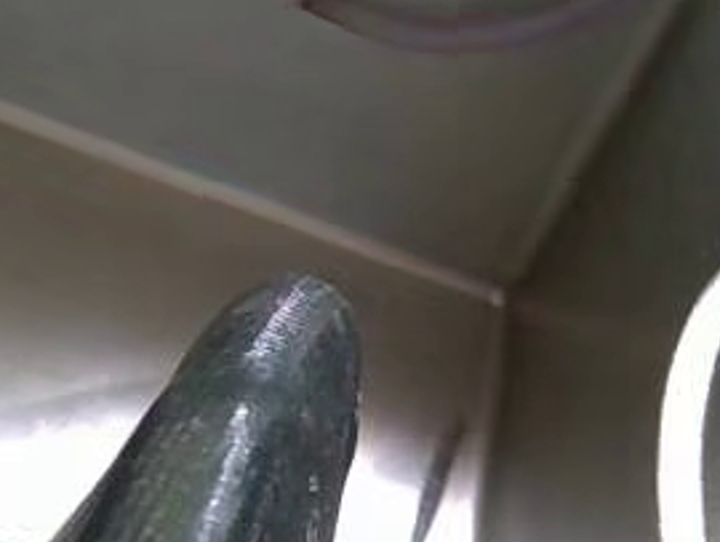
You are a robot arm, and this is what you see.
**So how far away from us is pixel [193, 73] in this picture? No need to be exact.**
0.49 m

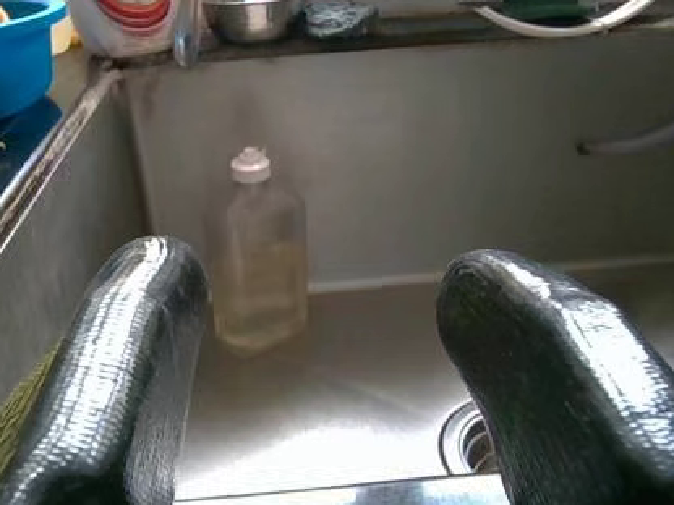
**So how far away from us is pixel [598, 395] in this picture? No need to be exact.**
0.06 m

